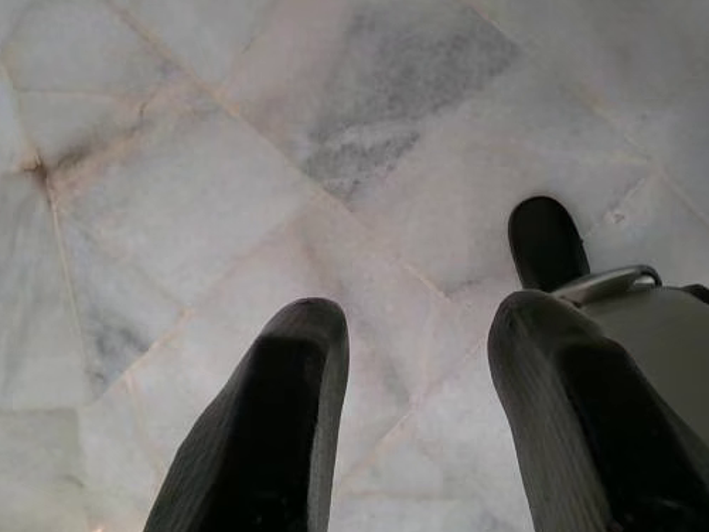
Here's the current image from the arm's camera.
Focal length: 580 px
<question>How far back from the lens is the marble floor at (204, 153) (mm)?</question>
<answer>The marble floor at (204, 153) sits about 702 mm away.</answer>
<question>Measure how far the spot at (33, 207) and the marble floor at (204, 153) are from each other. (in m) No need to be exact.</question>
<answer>Around 0.26 m, point to point.</answer>
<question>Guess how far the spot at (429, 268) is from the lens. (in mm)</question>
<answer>Maybe 659 mm.</answer>
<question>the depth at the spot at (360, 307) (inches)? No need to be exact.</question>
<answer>27 in, roughly.</answer>
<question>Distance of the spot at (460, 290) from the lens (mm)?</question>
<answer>Approximately 654 mm.</answer>
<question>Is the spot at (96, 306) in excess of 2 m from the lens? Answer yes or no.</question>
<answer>no</answer>
